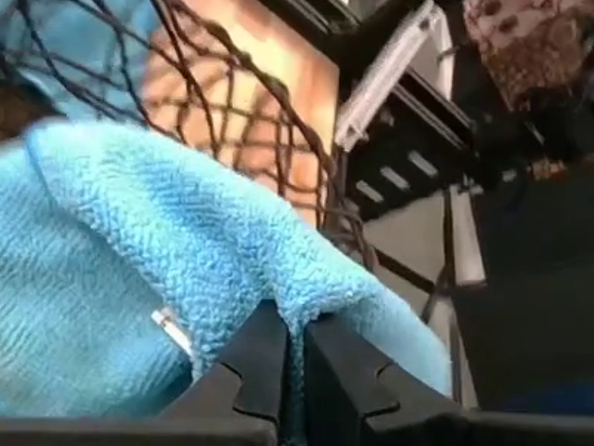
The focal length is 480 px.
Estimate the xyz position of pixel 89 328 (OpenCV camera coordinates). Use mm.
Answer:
(-52, 26, 114)

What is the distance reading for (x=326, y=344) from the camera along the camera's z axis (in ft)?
0.265

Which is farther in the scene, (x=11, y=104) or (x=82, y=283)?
(x=11, y=104)

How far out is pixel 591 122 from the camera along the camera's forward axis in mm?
582

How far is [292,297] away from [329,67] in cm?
45.6

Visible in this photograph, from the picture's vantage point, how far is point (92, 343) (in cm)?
11.3

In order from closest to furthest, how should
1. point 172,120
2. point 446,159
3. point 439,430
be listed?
1. point 439,430
2. point 172,120
3. point 446,159

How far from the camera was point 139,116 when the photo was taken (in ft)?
0.906

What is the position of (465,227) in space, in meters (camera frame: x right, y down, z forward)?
(0.749, 0.023, 2.233)

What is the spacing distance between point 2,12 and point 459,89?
296.4 cm

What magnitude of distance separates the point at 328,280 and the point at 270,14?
439 mm

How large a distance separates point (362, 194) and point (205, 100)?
1.545ft

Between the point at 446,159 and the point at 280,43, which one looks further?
the point at 446,159

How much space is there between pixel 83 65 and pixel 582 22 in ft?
8.861

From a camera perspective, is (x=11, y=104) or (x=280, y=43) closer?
(x=11, y=104)

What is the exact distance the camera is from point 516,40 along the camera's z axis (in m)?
2.696

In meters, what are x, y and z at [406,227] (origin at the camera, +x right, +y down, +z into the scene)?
(0.423, 0.019, 1.931)

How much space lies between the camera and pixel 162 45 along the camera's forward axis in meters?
0.250

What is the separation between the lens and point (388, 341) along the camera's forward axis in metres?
0.100

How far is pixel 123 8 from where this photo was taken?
0.757ft

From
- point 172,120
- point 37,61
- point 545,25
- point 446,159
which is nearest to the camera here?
point 37,61

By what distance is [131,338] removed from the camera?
0.114 m

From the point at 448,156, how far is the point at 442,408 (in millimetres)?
616
